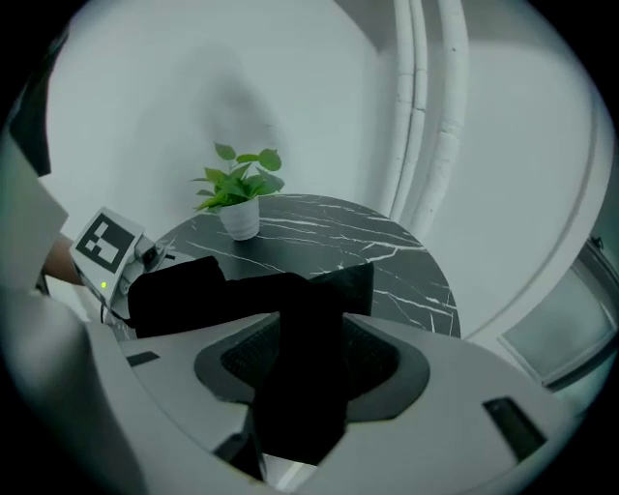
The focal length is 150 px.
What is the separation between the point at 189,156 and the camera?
40.0 centimetres

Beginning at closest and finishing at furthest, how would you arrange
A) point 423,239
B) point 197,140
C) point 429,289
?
point 429,289
point 197,140
point 423,239

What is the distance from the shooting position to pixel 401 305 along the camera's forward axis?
0.635 feet

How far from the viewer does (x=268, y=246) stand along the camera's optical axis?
12.80 inches

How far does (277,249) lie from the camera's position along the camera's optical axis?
31.4 cm

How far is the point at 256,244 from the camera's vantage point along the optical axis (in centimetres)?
33.4

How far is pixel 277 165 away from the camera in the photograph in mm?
296

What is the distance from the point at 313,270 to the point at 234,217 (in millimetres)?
202

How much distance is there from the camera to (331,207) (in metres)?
0.49

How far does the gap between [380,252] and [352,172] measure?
66.9cm

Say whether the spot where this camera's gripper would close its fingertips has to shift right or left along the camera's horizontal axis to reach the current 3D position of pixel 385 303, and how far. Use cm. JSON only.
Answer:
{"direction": "right", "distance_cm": 12.4}

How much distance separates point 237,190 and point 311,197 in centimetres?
36.4

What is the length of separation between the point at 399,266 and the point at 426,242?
0.41 m

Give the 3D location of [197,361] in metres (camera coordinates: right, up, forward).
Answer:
(-0.046, -0.048, 0.042)

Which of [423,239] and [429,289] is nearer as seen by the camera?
[429,289]

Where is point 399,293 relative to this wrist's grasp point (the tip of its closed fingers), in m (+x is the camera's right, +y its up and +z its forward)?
(0.157, -0.026, 0.106)

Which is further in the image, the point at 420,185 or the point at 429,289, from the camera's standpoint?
the point at 420,185

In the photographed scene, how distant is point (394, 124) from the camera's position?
424mm

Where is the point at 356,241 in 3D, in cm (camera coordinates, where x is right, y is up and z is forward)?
(11.1, 1.0, 33.2)

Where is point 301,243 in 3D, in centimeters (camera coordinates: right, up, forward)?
(-1.7, 0.5, 33.2)

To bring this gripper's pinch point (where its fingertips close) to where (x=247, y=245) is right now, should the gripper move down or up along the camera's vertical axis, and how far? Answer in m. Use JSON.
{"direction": "up", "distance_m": 0.054}

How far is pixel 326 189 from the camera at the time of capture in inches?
30.31

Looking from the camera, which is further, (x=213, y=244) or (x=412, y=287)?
(x=213, y=244)

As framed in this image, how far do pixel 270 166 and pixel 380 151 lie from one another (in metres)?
0.82

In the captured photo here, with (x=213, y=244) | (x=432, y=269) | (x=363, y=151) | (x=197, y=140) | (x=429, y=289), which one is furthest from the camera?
(x=363, y=151)

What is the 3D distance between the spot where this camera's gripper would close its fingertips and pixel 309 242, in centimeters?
23.6

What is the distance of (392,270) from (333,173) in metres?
0.65
